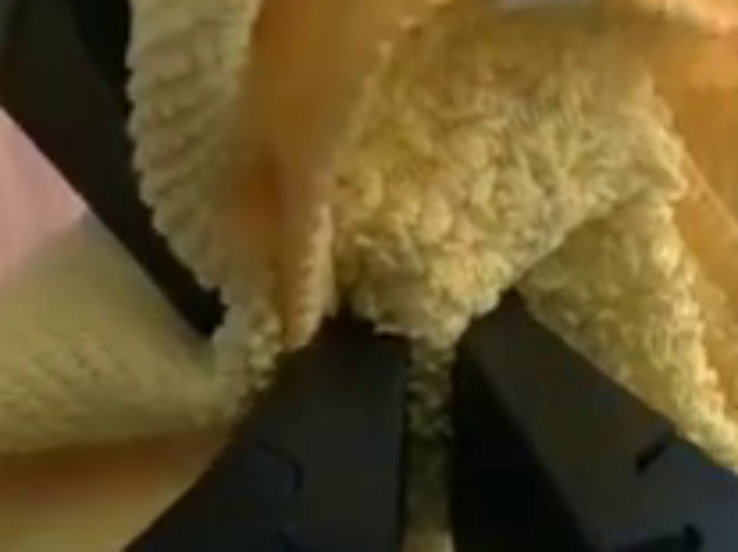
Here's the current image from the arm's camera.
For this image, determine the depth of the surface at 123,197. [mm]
103 millimetres

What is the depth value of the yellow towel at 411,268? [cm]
9.4 centimetres

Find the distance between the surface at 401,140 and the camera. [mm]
93 millimetres

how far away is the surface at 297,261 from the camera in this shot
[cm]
9.3 centimetres

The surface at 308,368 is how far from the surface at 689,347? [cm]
3.6 centimetres

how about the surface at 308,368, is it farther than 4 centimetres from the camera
yep

